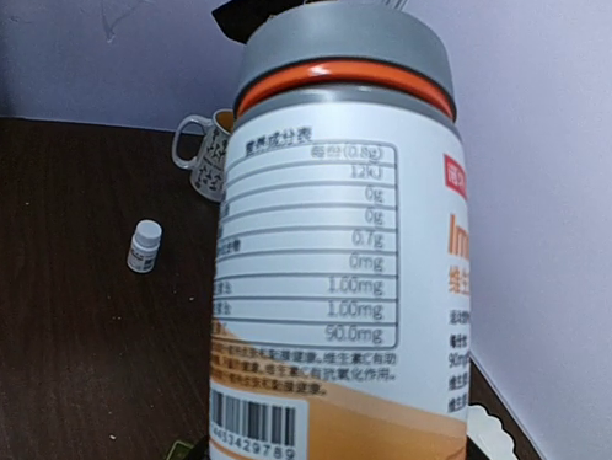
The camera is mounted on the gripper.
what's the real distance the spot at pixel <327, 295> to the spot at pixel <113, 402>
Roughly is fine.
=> Roughly 364 millimetres
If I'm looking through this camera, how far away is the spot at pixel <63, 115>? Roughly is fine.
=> Roughly 641 millimetres
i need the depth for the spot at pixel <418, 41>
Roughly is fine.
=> Roughly 75 millimetres
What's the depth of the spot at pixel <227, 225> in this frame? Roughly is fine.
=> Roughly 75 millimetres
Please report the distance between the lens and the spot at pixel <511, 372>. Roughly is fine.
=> Roughly 603 millimetres
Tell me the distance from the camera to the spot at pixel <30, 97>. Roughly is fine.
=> Roughly 584 millimetres
